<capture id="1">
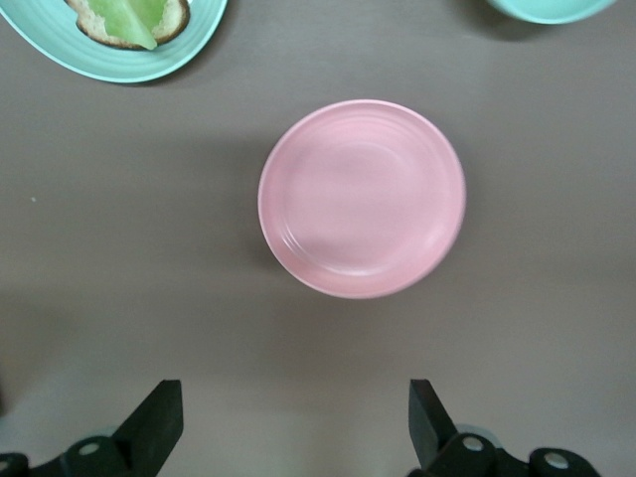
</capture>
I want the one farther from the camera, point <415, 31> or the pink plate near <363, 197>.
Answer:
the pink plate near <363, 197>
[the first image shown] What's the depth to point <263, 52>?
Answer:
338 millimeters
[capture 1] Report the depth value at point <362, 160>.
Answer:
375 millimeters
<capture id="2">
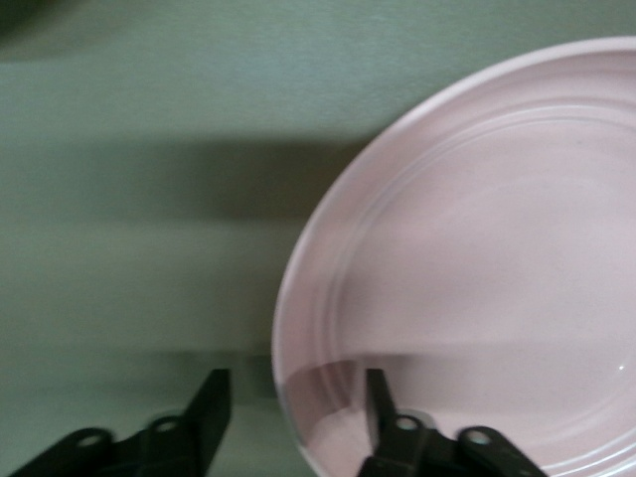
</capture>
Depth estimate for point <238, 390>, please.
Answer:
160 millimeters
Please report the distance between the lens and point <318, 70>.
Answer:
122 millimeters
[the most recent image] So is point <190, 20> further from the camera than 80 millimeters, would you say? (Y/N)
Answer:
Y
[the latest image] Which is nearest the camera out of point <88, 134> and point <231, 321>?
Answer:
point <88, 134>
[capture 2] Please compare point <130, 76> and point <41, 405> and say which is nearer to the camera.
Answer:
point <130, 76>
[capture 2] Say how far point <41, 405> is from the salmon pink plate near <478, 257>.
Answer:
188 millimeters
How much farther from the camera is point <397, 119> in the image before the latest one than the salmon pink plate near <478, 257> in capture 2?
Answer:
210 millimeters
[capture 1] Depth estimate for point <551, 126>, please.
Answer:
368 millimeters
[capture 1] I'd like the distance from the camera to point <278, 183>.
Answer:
372 millimeters
